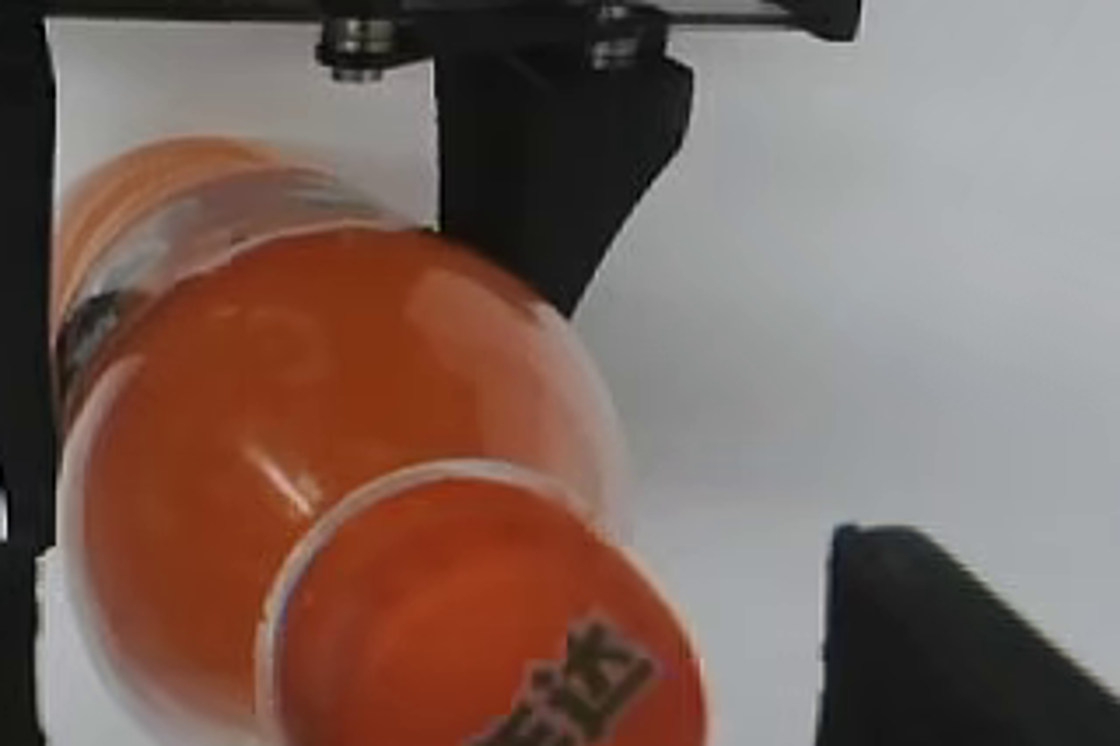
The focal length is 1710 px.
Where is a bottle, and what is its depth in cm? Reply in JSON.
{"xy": [351, 572], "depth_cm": 12.9}
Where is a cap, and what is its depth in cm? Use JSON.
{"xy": [491, 684], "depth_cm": 12.4}
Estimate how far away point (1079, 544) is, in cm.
41.2
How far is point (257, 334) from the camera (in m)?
0.164
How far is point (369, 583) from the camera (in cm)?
12.7
